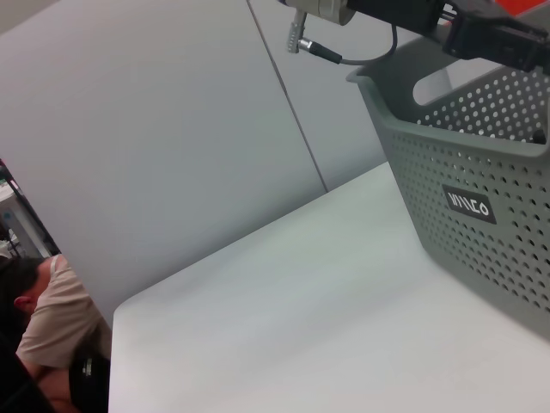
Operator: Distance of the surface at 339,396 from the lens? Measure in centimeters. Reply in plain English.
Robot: Along the camera's viewing axis, the surface at 339,396 is 41.0 cm out.
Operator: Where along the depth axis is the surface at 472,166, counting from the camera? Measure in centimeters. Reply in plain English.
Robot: Looking through the camera, the surface at 472,166 is about 33.5 cm away.
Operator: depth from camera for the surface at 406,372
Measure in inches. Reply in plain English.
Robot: From the lens, the surface at 406,372 is about 15.8 in away.
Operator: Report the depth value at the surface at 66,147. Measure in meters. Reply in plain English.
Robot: The camera sees the surface at 66,147 at a depth of 0.720 m.
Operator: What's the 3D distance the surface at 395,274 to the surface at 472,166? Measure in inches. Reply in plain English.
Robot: distance from the surface at 395,274 to the surface at 472,166 is roughly 8.5 in
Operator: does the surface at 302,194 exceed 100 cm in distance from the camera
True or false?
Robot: False.
